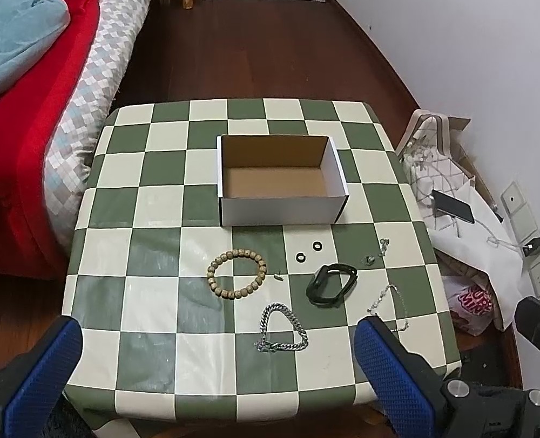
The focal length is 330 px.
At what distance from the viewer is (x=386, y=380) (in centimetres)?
8.8

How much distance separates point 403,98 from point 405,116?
110 mm

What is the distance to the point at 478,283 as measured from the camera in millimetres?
731

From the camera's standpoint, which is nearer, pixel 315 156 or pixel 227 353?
pixel 227 353

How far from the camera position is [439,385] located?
0.072m

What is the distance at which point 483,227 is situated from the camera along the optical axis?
821 millimetres

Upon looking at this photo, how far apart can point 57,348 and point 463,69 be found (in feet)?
4.355

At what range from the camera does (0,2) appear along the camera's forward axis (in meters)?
0.576

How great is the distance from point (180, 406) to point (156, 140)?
0.440 meters

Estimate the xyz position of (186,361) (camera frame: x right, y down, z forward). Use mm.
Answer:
(-97, 174, 367)

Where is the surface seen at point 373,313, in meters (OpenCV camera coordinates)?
(0.145, 0.127, 0.427)

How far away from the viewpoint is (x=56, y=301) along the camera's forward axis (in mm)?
763

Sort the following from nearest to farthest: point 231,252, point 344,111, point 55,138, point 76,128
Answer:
point 231,252
point 55,138
point 76,128
point 344,111

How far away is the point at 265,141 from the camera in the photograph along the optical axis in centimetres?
50.0

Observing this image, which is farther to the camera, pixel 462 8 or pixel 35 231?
pixel 462 8

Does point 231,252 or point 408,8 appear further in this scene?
point 408,8

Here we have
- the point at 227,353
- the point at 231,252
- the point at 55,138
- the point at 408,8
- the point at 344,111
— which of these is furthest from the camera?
the point at 408,8

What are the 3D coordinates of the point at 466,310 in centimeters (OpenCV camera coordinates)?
(54.3, 24.1, 76.1)

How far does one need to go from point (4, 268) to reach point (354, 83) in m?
1.580

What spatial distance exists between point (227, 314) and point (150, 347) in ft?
0.346

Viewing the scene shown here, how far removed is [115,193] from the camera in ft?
1.596

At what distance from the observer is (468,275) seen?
75.6cm

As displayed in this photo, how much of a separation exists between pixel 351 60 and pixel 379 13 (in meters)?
0.332
